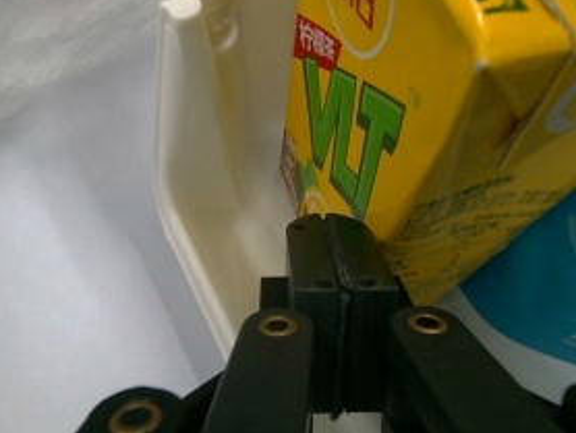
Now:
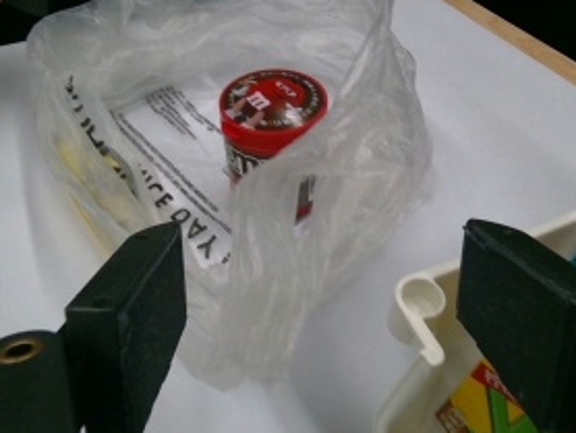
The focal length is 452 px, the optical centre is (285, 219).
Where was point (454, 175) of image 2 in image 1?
out of view
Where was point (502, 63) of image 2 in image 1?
out of view
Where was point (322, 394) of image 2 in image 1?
[120, 179]
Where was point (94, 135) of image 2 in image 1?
out of view
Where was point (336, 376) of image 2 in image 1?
[143, 157]
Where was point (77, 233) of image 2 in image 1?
out of view
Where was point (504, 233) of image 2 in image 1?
on the gripper
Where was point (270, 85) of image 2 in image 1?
out of view
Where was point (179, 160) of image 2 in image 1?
out of view
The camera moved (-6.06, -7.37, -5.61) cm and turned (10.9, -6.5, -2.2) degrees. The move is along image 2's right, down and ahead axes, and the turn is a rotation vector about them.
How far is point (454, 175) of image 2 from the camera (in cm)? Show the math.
Match in image 1: out of view, so can't triangulate
Depth ≈ 32.7 cm
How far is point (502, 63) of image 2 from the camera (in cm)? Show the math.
Match in image 1: out of view, so can't triangulate
Depth ≈ 41.8 cm
